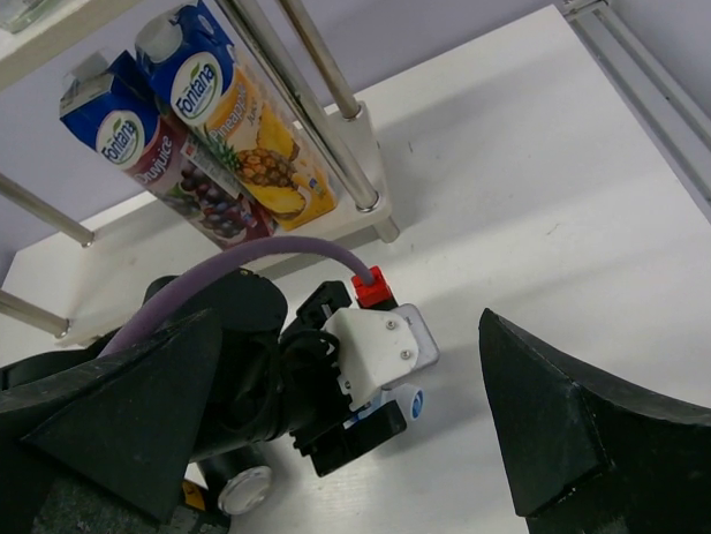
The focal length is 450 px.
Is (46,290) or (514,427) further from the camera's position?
(46,290)

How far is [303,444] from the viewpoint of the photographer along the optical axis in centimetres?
33.9

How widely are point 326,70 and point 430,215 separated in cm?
20.4

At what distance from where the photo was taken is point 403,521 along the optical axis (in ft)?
1.24

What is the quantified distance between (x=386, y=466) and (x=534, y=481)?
0.34 meters

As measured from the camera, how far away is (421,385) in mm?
433

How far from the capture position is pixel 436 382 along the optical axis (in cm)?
42.8

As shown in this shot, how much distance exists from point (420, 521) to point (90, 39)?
712 mm

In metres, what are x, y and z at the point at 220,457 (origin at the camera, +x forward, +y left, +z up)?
(0.425, 0.126, -0.178)

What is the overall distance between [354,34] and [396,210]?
0.29 m

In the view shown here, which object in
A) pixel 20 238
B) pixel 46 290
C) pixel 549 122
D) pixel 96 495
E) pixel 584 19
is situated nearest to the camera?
pixel 96 495

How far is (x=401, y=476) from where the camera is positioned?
15.68 inches

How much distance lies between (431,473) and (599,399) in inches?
13.80

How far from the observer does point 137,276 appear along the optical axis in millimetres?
609

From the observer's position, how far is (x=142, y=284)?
23.45 inches

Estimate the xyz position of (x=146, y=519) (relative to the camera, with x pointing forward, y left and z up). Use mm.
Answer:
(102, 47, -57)

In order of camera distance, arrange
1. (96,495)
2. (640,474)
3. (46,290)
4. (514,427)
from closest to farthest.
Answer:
1. (640,474)
2. (96,495)
3. (514,427)
4. (46,290)

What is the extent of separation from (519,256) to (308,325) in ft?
0.78

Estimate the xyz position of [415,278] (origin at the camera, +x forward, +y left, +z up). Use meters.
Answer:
(0.496, -0.066, -0.013)

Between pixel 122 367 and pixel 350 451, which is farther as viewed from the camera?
pixel 350 451

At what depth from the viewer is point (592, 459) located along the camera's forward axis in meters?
0.07

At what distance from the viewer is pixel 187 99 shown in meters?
0.37

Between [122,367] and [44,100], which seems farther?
[44,100]
